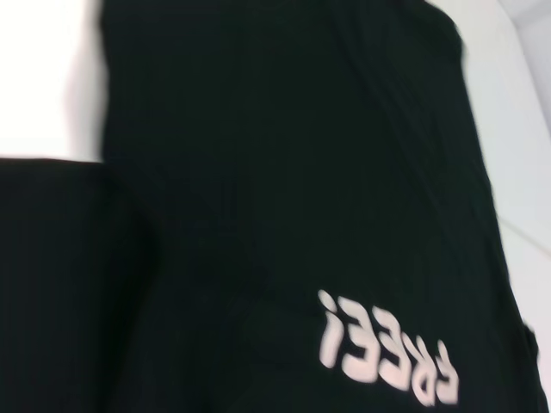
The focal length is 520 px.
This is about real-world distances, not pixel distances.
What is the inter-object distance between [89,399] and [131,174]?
10.7 cm

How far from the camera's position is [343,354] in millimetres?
337

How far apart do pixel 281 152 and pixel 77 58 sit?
0.15m

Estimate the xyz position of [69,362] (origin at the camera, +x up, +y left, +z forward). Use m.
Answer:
(-0.061, 0.080, 0.212)

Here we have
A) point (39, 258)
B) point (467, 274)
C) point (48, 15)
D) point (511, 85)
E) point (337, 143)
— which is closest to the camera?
point (39, 258)

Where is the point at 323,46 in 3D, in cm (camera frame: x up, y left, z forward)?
(14.5, -4.8, 46.5)

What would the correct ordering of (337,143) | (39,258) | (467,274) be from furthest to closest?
(467,274) → (337,143) → (39,258)

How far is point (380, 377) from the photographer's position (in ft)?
1.18

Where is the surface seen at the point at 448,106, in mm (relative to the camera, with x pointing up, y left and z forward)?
(126, -217, 642)

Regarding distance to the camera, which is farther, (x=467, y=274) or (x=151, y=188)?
(x=467, y=274)

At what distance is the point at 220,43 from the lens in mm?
359

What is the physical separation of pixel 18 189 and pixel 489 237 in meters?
0.52

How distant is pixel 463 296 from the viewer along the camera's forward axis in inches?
19.85

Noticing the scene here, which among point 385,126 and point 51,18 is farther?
point 385,126

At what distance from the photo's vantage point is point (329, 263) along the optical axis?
1.197ft

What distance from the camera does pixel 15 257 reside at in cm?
21.1

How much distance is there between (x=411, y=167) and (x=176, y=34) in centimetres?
27.9

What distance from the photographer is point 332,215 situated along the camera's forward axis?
0.39 m

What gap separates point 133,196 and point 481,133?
58.9 cm

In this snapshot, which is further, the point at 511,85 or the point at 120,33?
the point at 511,85

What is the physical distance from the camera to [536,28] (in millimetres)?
1081

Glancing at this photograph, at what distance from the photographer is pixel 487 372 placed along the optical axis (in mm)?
484
